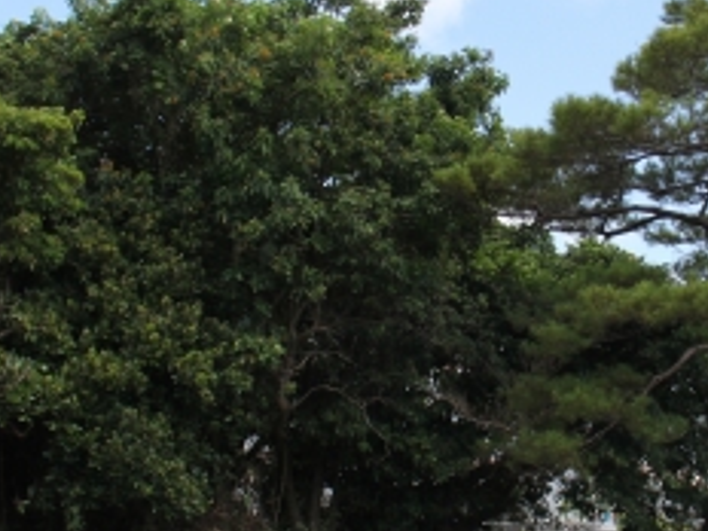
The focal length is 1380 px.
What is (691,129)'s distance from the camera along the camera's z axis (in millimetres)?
15929

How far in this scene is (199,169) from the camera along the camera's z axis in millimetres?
18388

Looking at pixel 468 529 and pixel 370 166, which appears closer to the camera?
pixel 370 166

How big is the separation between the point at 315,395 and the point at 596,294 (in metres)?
5.19

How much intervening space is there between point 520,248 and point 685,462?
4.05m

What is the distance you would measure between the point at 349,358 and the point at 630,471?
4454 mm

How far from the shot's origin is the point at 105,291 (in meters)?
17.0

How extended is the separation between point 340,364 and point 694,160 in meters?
5.63

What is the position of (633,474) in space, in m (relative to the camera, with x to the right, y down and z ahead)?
(4.07, 3.05, 19.80)

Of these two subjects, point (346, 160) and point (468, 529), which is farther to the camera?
point (468, 529)

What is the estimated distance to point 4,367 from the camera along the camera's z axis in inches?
622

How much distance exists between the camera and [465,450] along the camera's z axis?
62.9 ft

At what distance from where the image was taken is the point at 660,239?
60.6 ft

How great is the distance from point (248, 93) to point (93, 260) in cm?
289

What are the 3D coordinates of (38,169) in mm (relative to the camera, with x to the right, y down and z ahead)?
(-3562, -1083, 16014)

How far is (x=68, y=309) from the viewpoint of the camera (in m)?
16.9

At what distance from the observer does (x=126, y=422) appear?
54.2 feet

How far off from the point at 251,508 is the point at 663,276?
7.00m

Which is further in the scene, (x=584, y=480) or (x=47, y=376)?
(x=584, y=480)

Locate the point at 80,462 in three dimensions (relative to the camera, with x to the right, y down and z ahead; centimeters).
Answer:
(-334, 242, 1718)

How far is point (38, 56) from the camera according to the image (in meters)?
18.1
